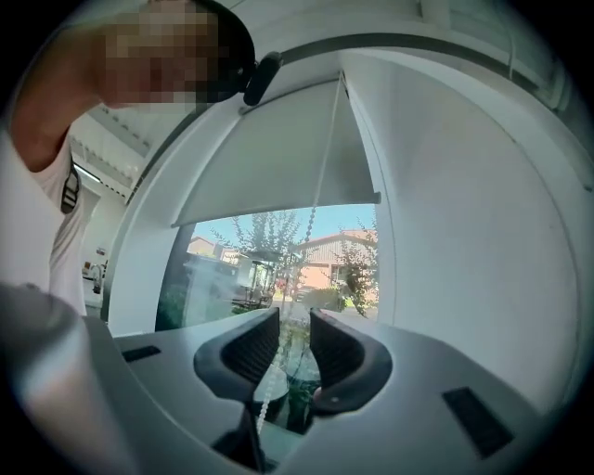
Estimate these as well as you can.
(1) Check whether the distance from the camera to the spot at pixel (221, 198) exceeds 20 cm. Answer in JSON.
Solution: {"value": true}
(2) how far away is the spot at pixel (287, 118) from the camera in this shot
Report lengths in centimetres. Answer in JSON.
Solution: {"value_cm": 46.2}
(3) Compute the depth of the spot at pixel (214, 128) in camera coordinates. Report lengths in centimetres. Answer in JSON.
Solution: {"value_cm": 58.9}
